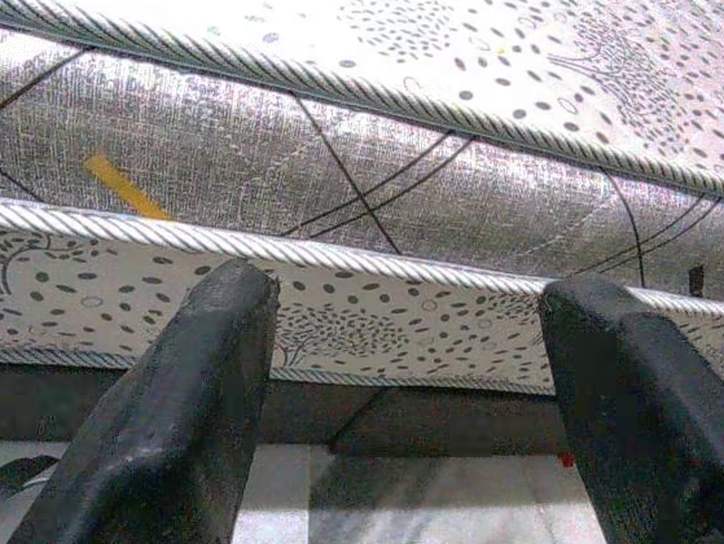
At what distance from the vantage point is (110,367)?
1.014 ft

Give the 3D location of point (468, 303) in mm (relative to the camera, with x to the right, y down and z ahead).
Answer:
(55, 17, 274)

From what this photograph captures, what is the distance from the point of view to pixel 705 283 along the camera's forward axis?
11.56 inches

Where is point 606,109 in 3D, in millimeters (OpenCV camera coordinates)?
(121, -81, 260)

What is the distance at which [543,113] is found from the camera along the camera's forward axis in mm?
240

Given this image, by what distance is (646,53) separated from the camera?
12.28 inches

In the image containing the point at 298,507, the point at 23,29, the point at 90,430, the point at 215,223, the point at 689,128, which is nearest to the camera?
the point at 90,430

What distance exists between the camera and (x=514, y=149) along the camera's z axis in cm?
22.7

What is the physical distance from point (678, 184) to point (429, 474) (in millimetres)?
442

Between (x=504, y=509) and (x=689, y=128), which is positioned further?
(x=504, y=509)

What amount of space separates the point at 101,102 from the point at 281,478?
44.7cm

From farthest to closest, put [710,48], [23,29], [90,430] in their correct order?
1. [710,48]
2. [23,29]
3. [90,430]

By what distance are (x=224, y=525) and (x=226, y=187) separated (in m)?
0.151

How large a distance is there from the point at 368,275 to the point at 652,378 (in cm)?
18.1

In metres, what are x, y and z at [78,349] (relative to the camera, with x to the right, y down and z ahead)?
(-0.153, 0.041, 0.286)

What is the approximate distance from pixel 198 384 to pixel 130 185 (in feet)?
0.513

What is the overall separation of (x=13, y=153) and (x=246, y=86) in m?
0.082

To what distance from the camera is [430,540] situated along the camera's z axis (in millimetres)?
560

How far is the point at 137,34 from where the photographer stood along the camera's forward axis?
176 mm

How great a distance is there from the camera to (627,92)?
276 millimetres

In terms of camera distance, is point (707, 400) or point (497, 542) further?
point (497, 542)

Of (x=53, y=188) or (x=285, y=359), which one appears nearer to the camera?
(x=53, y=188)

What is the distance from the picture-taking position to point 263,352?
0.295 feet
